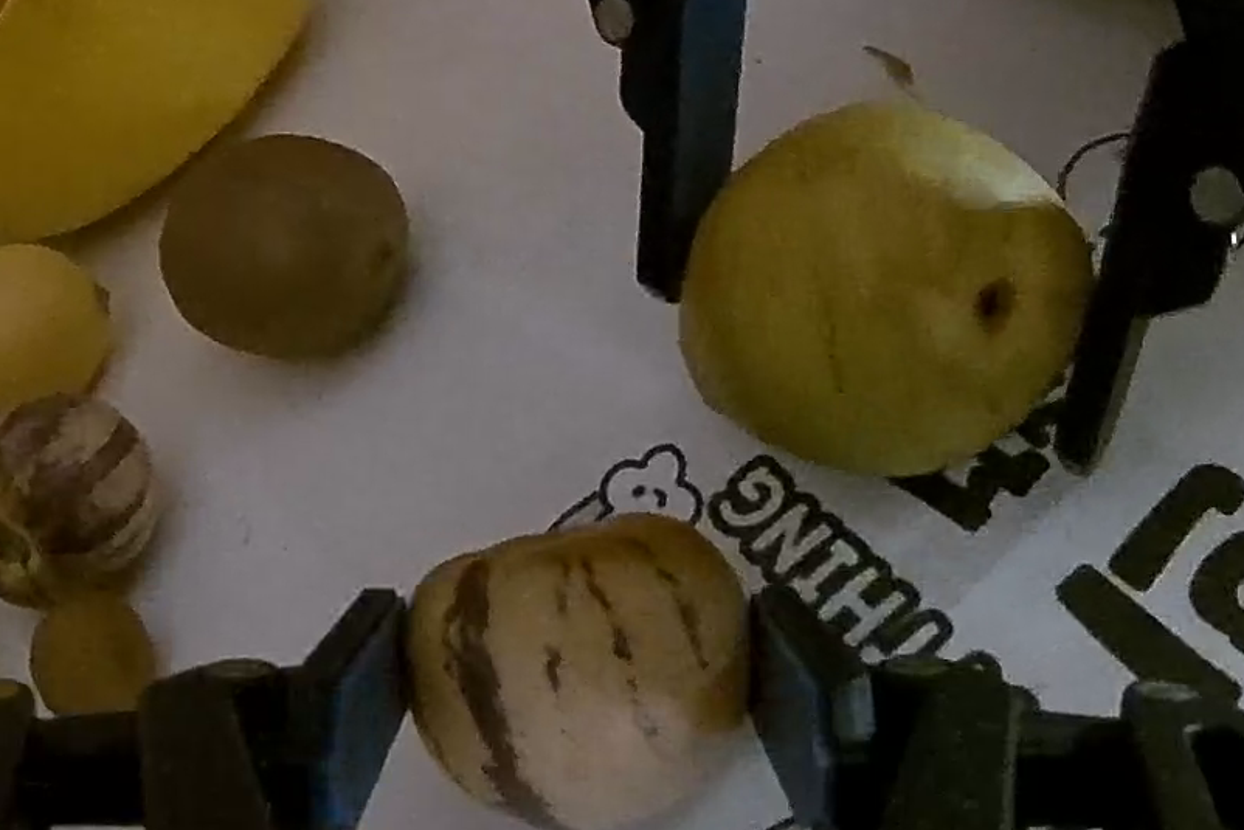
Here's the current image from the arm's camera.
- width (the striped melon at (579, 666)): 43 mm
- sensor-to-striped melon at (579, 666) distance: 135 mm
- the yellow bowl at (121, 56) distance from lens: 332 mm
